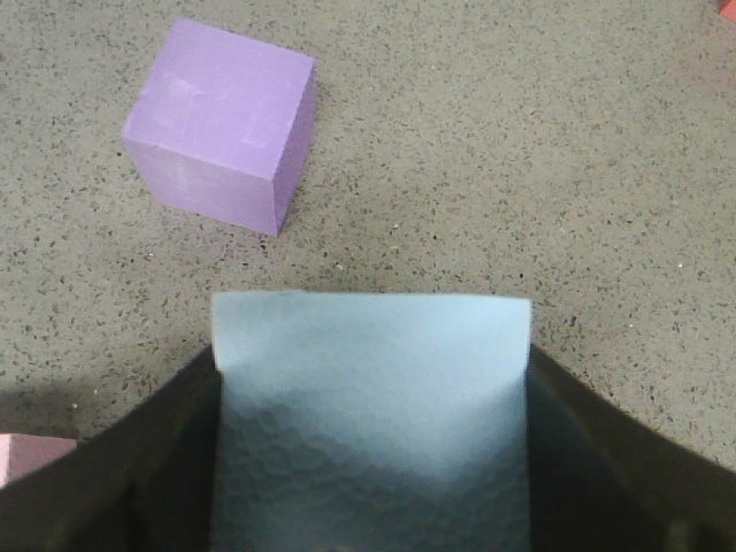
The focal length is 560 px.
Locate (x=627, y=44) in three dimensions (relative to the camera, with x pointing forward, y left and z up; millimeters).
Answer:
(337, -153, 122)

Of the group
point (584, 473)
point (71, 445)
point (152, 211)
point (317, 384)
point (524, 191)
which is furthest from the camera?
point (524, 191)

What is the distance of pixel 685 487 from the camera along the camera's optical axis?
0.067 meters

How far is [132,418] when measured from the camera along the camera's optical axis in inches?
3.36

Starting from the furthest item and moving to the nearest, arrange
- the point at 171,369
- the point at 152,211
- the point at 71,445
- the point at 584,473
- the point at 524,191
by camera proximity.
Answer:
the point at 524,191, the point at 152,211, the point at 171,369, the point at 71,445, the point at 584,473

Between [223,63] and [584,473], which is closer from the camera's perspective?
[584,473]

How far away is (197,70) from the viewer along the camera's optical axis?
0.224 m

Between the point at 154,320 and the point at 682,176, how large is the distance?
280 mm

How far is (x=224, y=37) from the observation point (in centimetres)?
23.1

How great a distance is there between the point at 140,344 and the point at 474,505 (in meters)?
0.186

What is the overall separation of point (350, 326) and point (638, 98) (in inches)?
11.40

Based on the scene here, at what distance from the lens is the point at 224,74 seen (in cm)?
22.5

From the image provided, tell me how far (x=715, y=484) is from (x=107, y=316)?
0.774 ft

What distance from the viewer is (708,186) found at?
309 mm

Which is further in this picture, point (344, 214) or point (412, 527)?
point (344, 214)

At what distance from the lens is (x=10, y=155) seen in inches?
10.43

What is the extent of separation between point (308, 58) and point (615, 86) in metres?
0.190

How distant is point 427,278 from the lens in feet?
0.887

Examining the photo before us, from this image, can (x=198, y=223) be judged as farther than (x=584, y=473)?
Yes

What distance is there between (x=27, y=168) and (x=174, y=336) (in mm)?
107

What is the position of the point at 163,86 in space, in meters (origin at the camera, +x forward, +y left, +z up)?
(0.220, 0.079, 0.063)

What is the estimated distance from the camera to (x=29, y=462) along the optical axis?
18.1 cm

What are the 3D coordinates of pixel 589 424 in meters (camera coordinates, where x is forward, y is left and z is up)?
(0.083, -0.032, -0.025)
